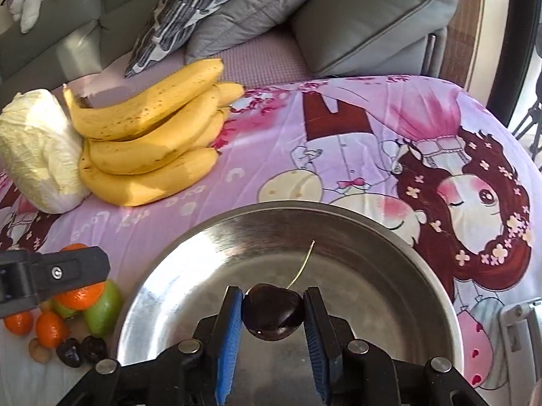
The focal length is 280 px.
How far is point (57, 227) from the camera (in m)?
0.29
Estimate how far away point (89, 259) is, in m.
0.11
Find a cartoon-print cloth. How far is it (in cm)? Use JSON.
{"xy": [408, 152], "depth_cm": 26.2}
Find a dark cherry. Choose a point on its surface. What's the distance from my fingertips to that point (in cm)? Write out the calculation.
Where the fingertips would meet: at (272, 297), depth ≈ 12.9 cm
Dark cherry: at (273, 311), depth ≈ 10.9 cm
Forward = object depth − fingertip depth = 10.9 − 12.9 = -2.0 cm
Right of the fingertips ≈ 0.0 cm
Down from the fingertips ≈ 0.0 cm
Total distance = √(forward² + right² + down²) = √((-2.0)² + 0.0² + 0.0²) = 2.0 cm
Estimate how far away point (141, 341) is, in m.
0.17
